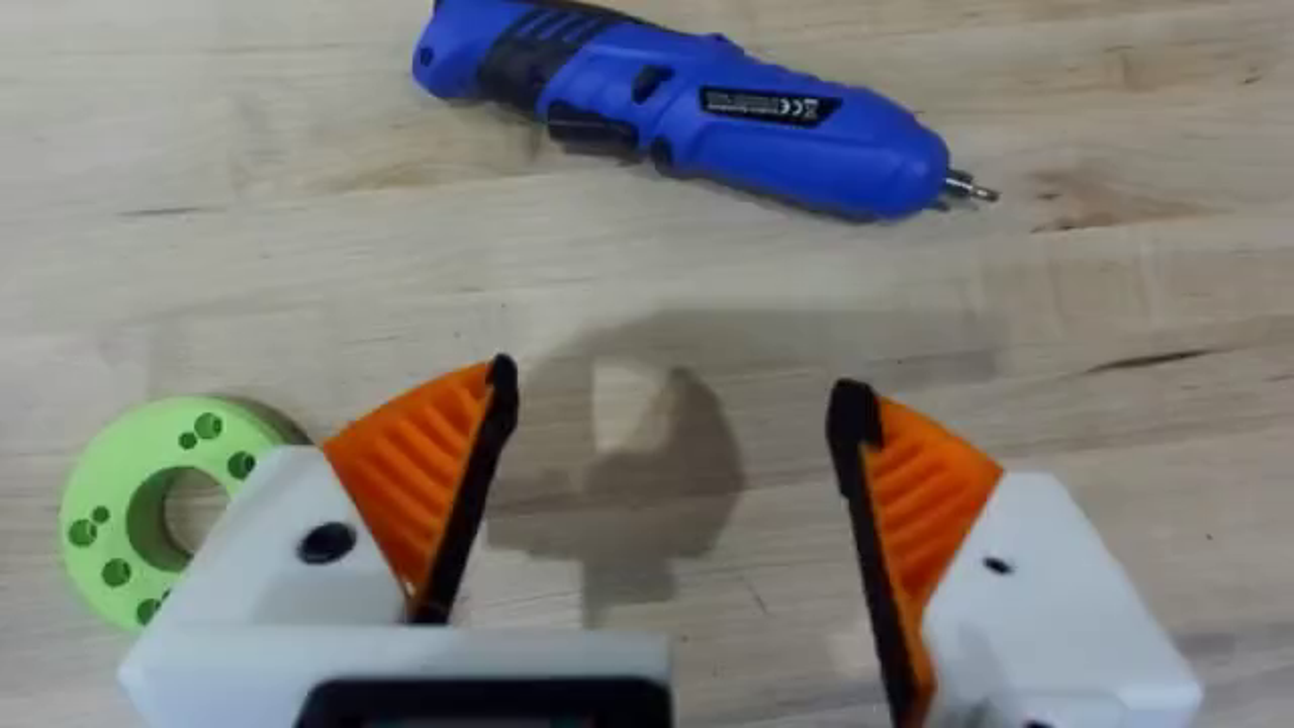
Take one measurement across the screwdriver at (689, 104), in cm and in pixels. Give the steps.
Physical size ≈ 21.6 cm
Endpoints: (419, 36), (964, 173)
Apparent size = √((964 − 419)² + (173 − 36)²) = 562 px
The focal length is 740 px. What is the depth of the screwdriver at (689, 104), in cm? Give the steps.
Distance = focal length × physical size / apparent size = 740 × 21.6 / 562 = 28.4 cm
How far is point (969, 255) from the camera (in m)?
0.306
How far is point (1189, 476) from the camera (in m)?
0.301
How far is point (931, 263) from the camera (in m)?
0.305
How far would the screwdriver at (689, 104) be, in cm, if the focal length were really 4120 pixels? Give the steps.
Distance = focal length × physical size / apparent size = 4120 × 21.6 / 562 = 158.3 cm
